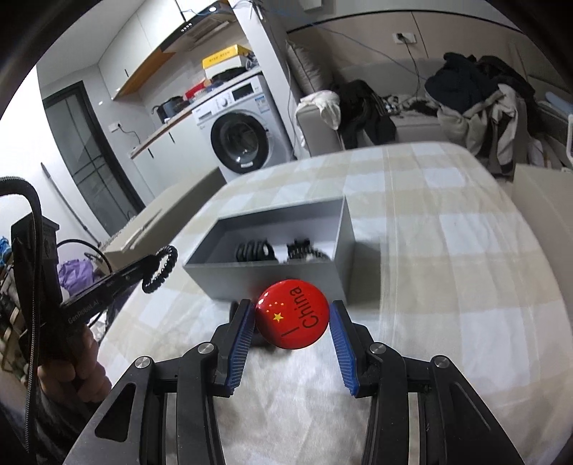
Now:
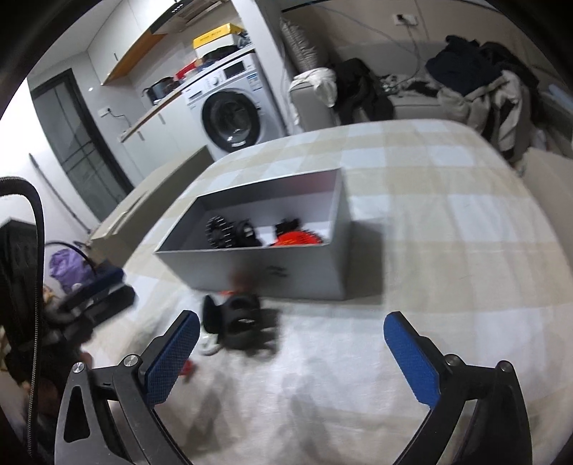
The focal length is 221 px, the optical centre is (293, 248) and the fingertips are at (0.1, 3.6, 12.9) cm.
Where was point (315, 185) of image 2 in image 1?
[322, 211]
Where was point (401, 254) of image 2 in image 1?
[395, 267]
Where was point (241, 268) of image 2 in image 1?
[261, 280]
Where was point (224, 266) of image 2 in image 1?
[246, 278]
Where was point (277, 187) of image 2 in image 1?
[289, 213]
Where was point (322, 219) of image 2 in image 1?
[328, 240]
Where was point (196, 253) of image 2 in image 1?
[219, 267]
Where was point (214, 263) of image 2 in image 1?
[238, 275]
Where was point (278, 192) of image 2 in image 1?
[290, 217]
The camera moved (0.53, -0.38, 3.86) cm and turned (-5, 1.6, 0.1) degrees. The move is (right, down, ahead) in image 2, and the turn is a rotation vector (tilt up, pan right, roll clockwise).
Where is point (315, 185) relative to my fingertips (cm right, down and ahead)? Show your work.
In image 1: (322, 211)
Lens distortion: small
Corrected for the turn = (322, 211) rotated by (5, -1.6, -0.1) degrees = (316, 191)
Parallax in y = 191 - 185 = 6 px, too small to triangulate
Depth ≈ 20.7 cm
Right of the camera ≈ 2.1 cm
Down from the camera ≈ -6.1 cm
From the fingertips = (right, down, depth) - fingertips = (2.1, -6.1, 20.7) - (0.1, 3.6, 12.9) = (2.0, -9.7, 7.8) cm
Between the fingers? no
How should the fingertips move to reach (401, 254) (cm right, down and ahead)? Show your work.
In image 1: (395, 267)
Lens distortion: small
Corrected for the turn = (395, 267) rotated by (5, -1.6, -0.1) degrees = (387, 247)
Parallax in x = 387 - 401 = -14 px
Pixels from centre = 387 - 293 = 94 px
Depth = (focal length · move right - pixels from centre · move ahead) / parallax = (221 · 0.53 - 94 · 3.86) / (-14) = (117.13 - 362.84) / (-14) = -245.71 / (-14) = 17.6 cm
Right of the camera ≈ 9.4 cm
Down from the camera ≈ 0.5 cm
From the fingertips = (right, down, depth) - fingertips = (9.4, 0.5, 17.6) - (0.1, 3.6, 12.9) = (9.3, -3.1, 4.7) cm
Between the fingers? no
